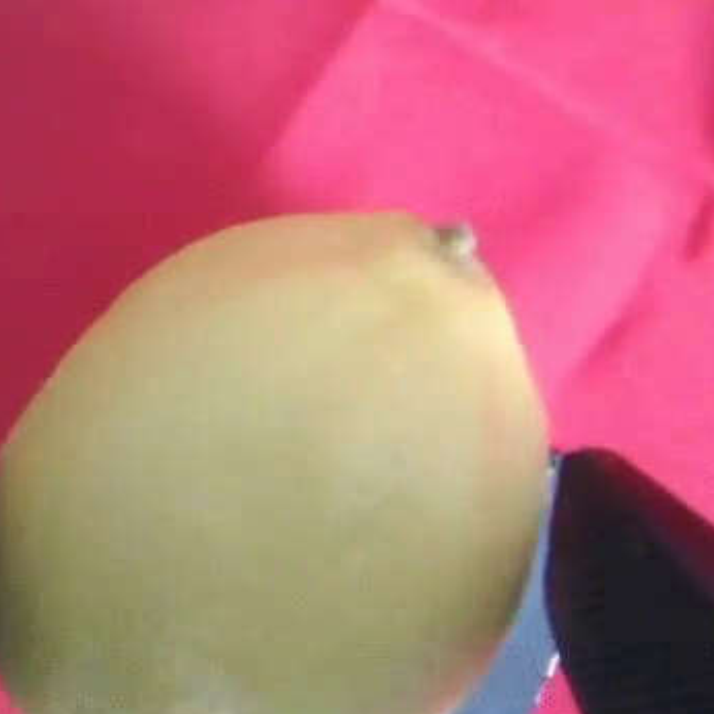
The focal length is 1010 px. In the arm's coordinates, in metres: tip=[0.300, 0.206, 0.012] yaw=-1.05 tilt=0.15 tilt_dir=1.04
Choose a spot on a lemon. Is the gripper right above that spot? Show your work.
Lemon: at (275, 488)
Going straight down, the gripper lands at: (283, 525)
Gap right in the picture ≈ 0.000 m
Gap up in the picture ≈ 0.015 m
Picture right, in the arm's axes = (cos(yaw), sin(yaw)) = (cos(-1.05), sin(-1.05)) = (0.498, -0.867)
Picture up, in the arm's axes = (-sin(yaw), cos(yaw)) = (0.867, 0.498)
Move = gap right · picture right + gap up · picture up = 0.000 · (0.498, -0.867) + 0.015 · (0.867, 0.498) = (0.013, 0.007) m
Target = tip + move = (0.300, 0.206) + (0.013, 0.007) = (0.313, 0.213) m
Length of the move = √(0.013² + 0.007²) = 0.015 m
Lined up (within 0.02 m)? 0.015 < 0.02, so yes
